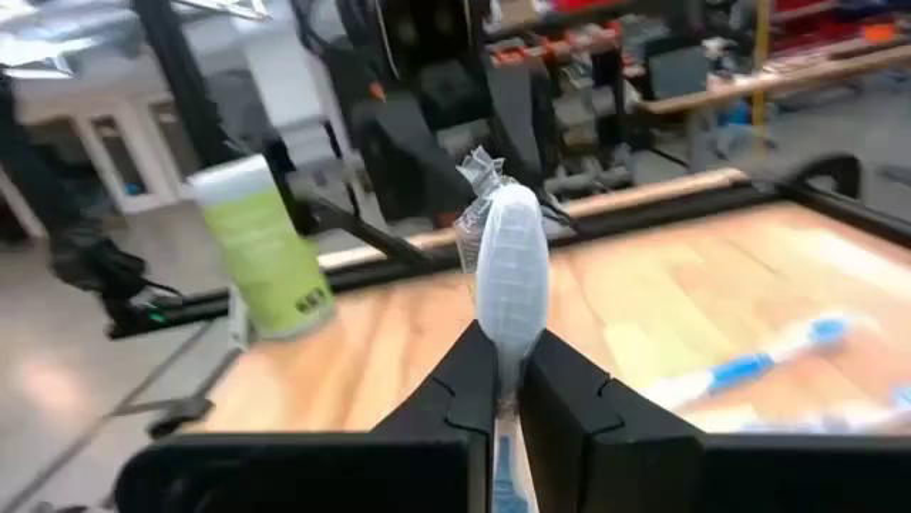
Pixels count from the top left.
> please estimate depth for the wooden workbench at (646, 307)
That's 44.5 cm.
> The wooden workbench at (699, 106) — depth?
About 196.6 cm from the camera.
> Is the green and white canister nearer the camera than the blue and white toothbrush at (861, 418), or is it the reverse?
It's the blue and white toothbrush.
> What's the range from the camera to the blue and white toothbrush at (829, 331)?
About 35.5 cm from the camera.
